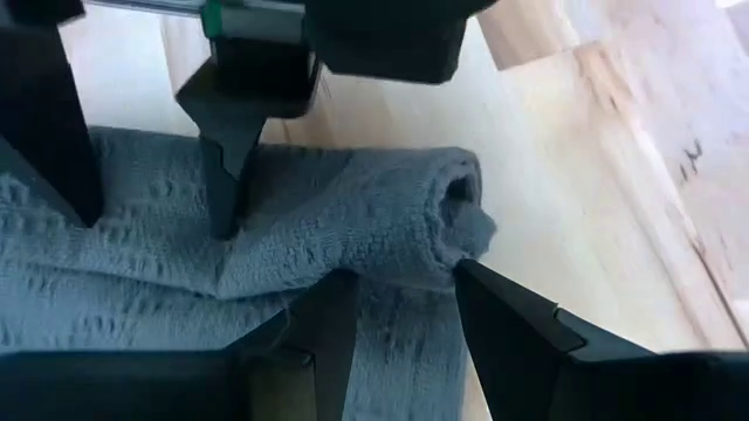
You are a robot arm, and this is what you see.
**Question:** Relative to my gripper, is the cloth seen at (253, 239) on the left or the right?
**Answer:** left

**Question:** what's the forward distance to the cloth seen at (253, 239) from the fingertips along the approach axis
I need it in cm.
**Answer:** 2.6 centimeters

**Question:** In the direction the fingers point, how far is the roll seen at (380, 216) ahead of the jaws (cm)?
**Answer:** 0.9 centimeters

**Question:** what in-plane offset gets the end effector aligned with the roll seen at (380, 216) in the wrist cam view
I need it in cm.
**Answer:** 0.9 centimeters to the left / 1.6 centimeters up

